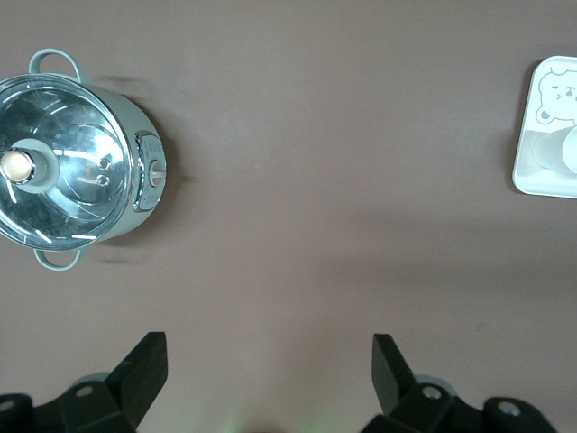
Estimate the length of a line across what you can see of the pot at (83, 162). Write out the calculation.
Physical span ~ 26.0 cm
Edge pixels: (6, 237), (117, 94)
Span in pixels = sqrt((117 - 6)**2 + (237 - 94)**2) = 181 px
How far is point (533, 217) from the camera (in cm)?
60.5
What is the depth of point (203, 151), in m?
0.602
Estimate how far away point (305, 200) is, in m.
0.611
